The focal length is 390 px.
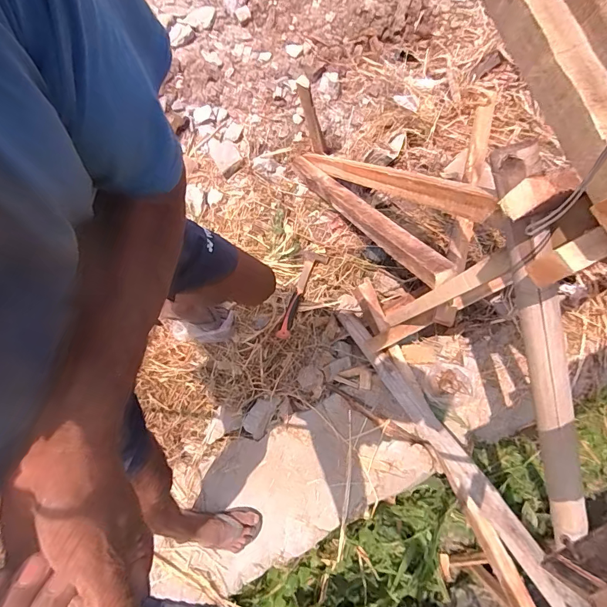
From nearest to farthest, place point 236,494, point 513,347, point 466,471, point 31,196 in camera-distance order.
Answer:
point 31,196, point 466,471, point 236,494, point 513,347

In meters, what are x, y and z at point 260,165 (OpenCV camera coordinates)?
(-0.162, -0.518, 1.449)

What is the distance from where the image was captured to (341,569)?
1.584m

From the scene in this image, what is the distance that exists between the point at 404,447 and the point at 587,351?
66.5cm

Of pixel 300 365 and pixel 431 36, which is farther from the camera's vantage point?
pixel 431 36

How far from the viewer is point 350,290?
131.2 centimetres

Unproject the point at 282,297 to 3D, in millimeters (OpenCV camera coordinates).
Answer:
(-71, -19, 1283)

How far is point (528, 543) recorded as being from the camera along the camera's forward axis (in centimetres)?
80.5

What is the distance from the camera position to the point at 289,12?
5.388 ft

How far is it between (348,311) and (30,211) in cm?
117.7

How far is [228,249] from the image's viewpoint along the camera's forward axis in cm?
73.3

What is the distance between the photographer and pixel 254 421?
1.210m

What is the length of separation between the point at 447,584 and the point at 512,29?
1.895 m

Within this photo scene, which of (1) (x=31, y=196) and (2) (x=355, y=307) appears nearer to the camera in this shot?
(1) (x=31, y=196)

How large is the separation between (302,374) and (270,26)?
1469 mm

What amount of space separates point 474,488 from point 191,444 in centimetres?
77.9

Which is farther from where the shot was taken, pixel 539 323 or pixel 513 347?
pixel 513 347

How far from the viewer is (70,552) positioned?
0.679 ft

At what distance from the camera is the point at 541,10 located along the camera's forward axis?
382mm

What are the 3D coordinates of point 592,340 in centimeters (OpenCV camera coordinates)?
(92.0, 11.8, 126.0)

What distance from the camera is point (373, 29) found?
1.594 meters

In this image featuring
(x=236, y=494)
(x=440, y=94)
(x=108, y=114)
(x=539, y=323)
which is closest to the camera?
(x=108, y=114)

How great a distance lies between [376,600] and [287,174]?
163.7 cm
